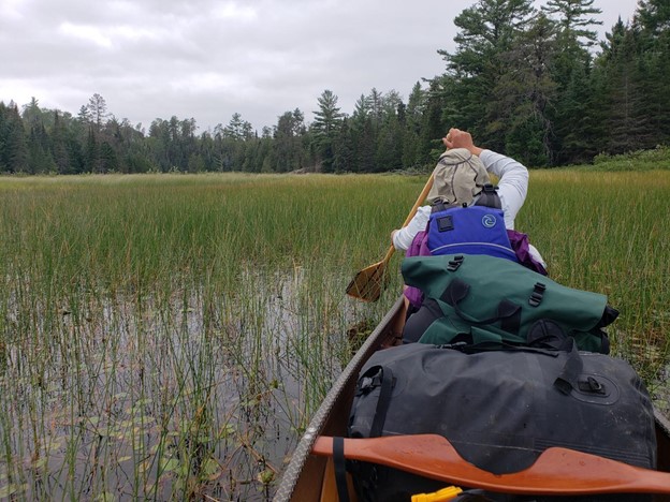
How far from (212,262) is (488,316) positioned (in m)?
3.76

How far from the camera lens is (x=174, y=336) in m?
3.48

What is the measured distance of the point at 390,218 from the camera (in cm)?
706

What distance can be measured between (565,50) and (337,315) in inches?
1669

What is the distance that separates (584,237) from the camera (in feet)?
15.0

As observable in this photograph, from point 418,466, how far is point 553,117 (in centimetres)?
3857

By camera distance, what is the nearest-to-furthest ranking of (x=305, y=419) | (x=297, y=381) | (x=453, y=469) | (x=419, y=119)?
(x=453, y=469), (x=305, y=419), (x=297, y=381), (x=419, y=119)

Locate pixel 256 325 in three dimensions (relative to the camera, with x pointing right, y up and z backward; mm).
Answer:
(-588, -556, -3463)

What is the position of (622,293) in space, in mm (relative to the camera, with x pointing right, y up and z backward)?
(2205, -326, -3570)

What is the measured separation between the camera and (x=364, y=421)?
1.38 metres

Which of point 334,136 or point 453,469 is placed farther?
point 334,136

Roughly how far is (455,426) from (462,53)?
135ft

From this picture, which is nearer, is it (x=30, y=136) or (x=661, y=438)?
(x=661, y=438)

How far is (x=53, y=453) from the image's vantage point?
219 centimetres

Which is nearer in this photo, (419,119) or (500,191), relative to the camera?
(500,191)

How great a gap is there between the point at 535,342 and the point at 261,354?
6.68ft

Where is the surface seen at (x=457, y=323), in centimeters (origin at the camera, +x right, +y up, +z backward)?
(47, -28, -176)

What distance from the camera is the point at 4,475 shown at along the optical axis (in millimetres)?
1948

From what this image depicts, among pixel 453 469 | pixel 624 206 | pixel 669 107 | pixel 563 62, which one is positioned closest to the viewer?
pixel 453 469

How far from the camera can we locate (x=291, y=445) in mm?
2314

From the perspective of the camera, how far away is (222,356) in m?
3.24

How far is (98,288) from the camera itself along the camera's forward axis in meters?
4.16

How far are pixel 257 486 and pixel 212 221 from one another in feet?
16.5
